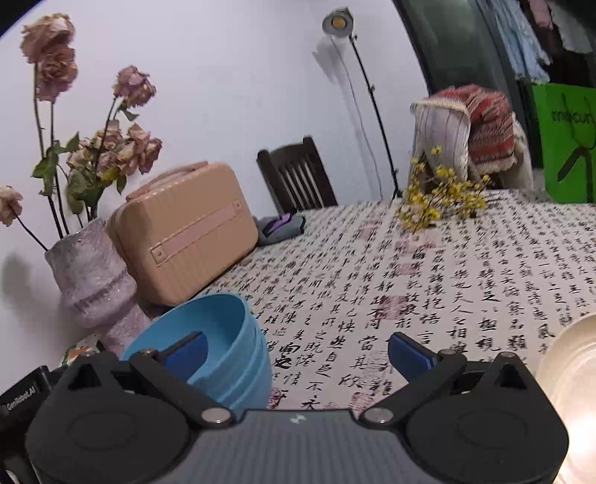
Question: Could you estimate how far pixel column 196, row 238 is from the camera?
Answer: about 56.4 centimetres

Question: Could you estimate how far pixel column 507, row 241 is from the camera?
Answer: about 38.1 centimetres

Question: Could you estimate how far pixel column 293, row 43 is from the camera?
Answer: about 125.3 centimetres

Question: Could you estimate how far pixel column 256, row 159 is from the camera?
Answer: about 100.1 centimetres

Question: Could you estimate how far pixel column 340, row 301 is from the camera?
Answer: about 40.4 centimetres

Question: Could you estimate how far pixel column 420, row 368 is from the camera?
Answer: about 9.5 centimetres

